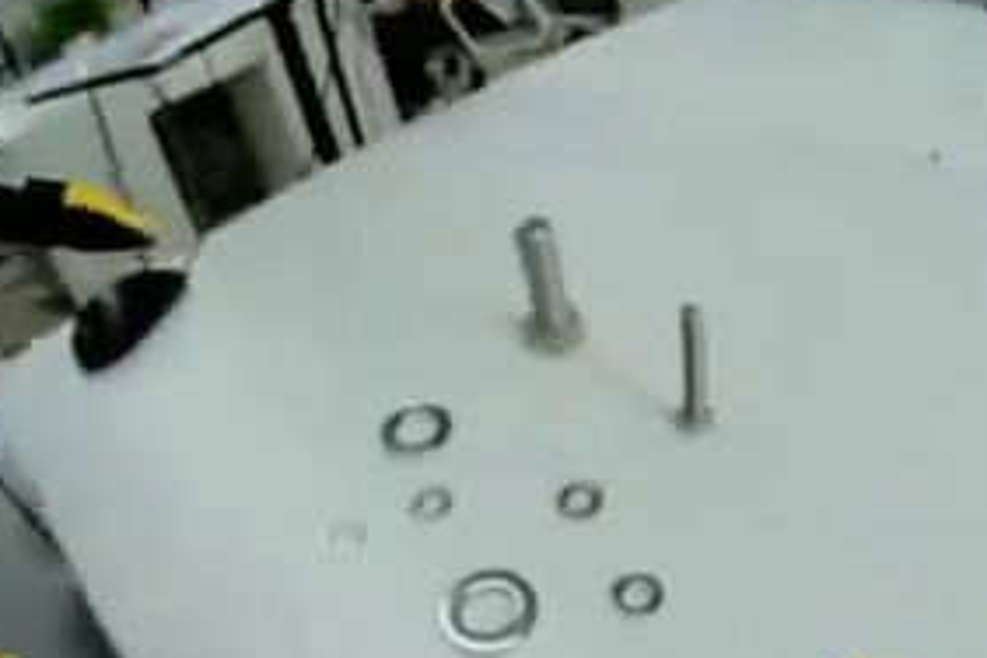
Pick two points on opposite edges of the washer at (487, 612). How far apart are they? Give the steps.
Actual size ≈ 3.6 cm
Opposite edges: (442, 612), (537, 612)
Size in the image = 537 - 442 = 95 px
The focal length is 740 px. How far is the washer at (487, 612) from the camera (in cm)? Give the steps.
Depth = focal length · actual size / size in the image = 740 · 3.6 / 95 = 28.0 cm
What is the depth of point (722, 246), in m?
0.413
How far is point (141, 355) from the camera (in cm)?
50.4
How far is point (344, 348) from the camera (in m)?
0.437
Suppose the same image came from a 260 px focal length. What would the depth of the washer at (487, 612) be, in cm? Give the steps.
Depth = focal length · actual size / size in the image = 260 · 3.6 / 95 = 9.9 cm
